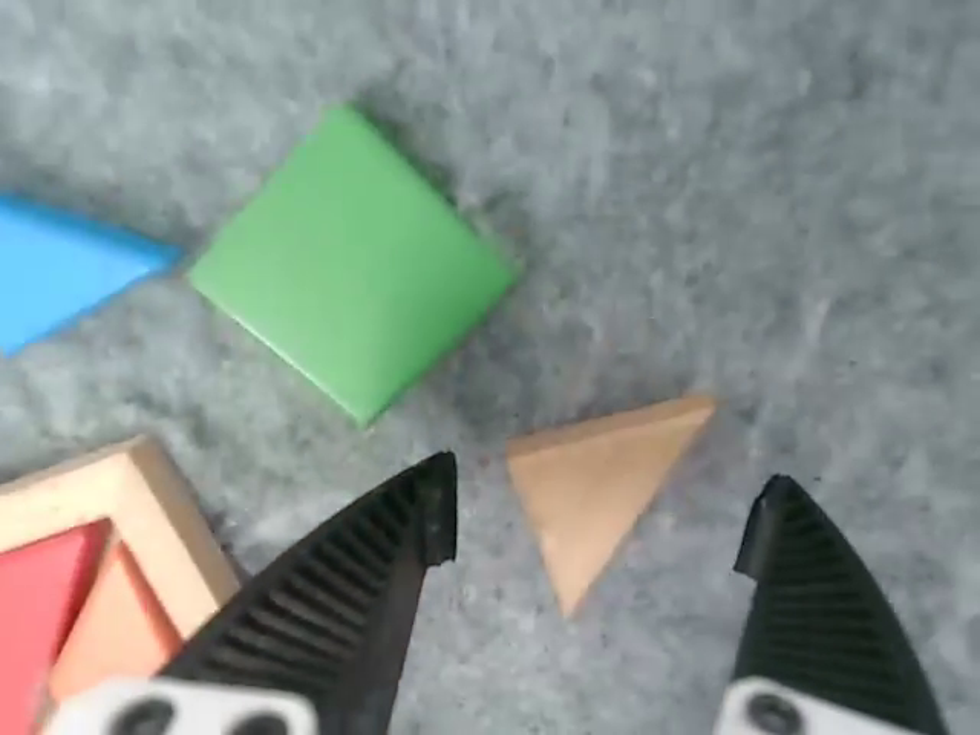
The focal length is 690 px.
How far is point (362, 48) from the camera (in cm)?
10.8
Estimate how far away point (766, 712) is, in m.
0.073
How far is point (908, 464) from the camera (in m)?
0.126
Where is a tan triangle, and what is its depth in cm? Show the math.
Pixel: (601, 481)
Opposite edges: (533, 433), (643, 510)
Apparent size = sqrt((643 - 533)^2 + (510 - 433)^2) = 134 px
True size: about 2.4 cm
Depth = focal length * true size / apparent size = 690 * 2.4 / 134 = 12.4 cm
